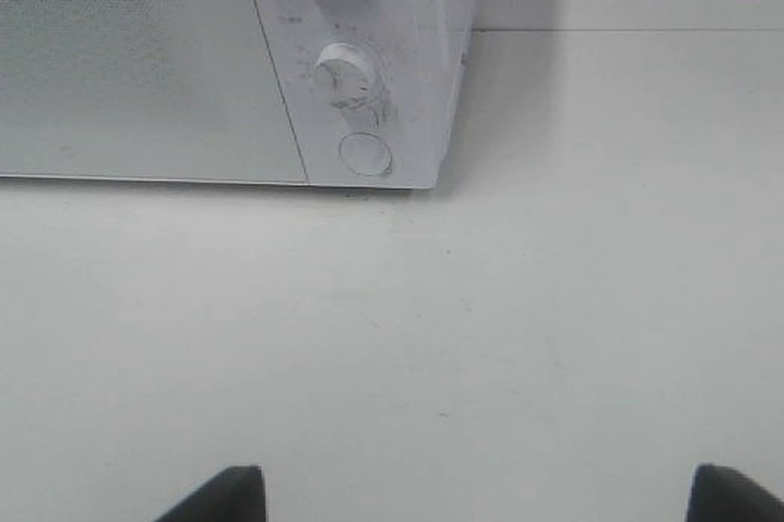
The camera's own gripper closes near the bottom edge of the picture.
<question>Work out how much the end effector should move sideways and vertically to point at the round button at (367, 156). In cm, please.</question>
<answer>left 6.4 cm, up 0.1 cm</answer>
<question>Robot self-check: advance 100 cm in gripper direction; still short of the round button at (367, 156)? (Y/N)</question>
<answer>N</answer>
